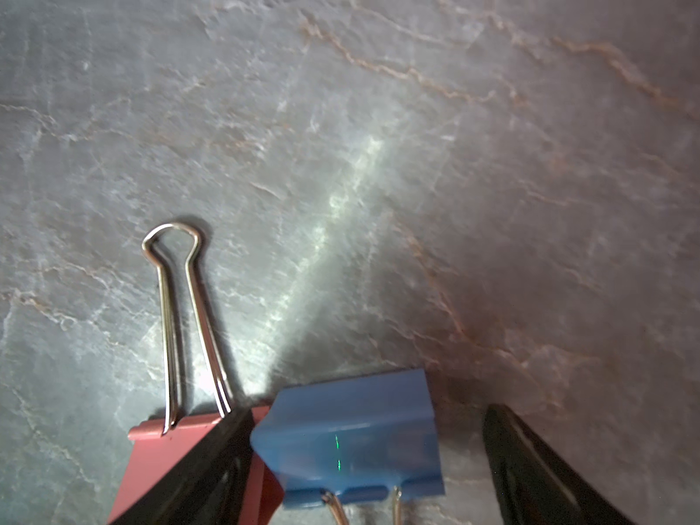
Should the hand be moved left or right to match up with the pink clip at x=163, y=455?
left

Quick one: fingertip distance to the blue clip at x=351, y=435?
roughly 1.6 cm

